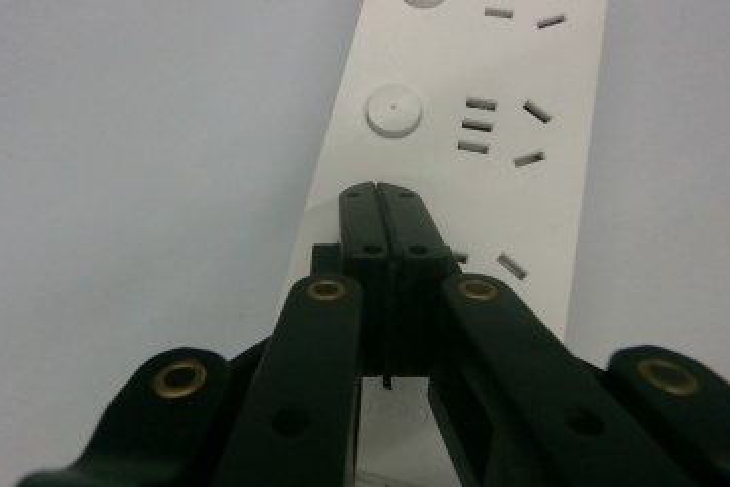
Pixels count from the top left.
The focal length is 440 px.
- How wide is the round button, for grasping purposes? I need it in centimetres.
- ~1.4 centimetres
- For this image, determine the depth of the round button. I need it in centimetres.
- ~11.6 centimetres
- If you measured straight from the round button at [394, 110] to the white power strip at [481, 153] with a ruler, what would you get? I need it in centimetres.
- ~2.5 centimetres
